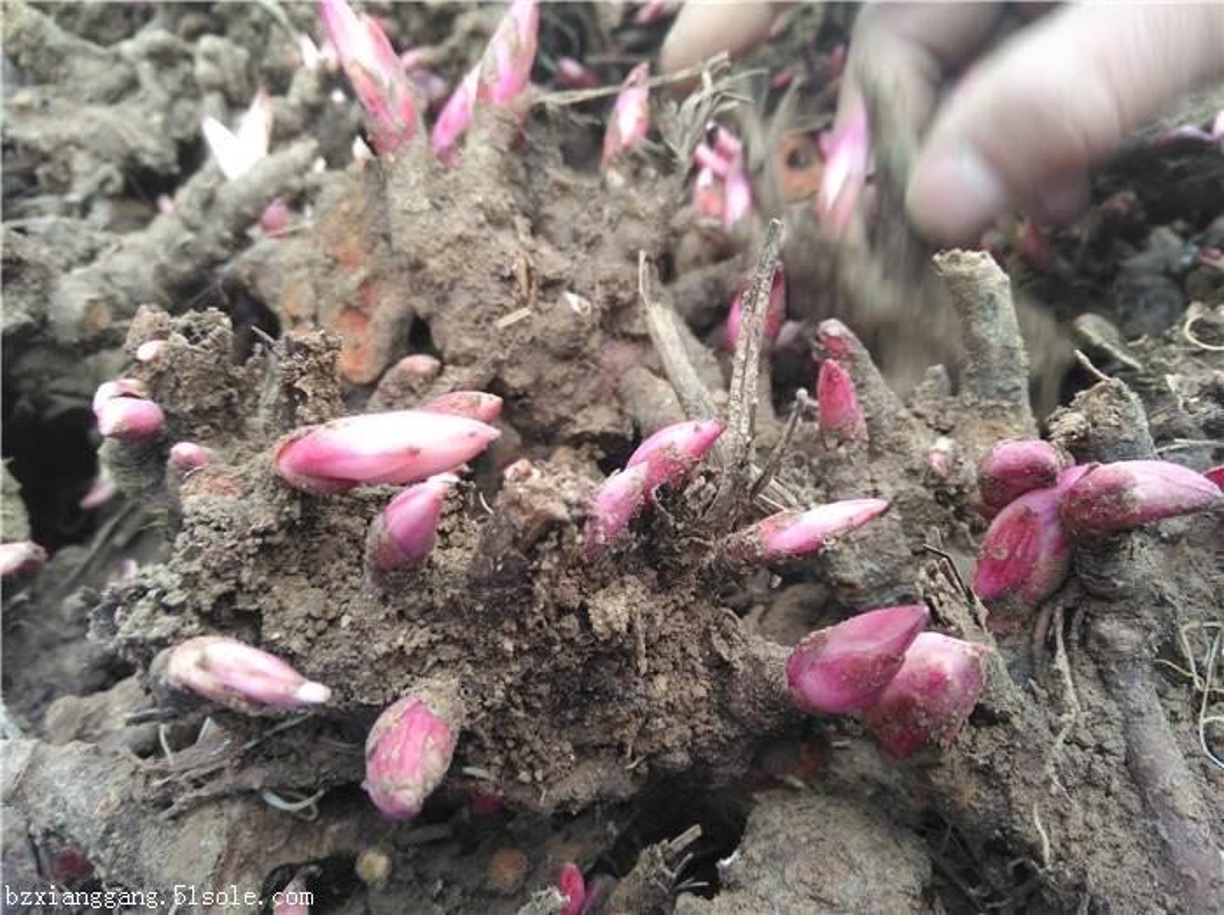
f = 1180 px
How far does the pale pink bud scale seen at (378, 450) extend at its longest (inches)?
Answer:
1.2 in
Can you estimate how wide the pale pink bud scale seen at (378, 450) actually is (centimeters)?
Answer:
0.9 cm
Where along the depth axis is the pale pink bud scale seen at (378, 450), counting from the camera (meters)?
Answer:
0.159 m
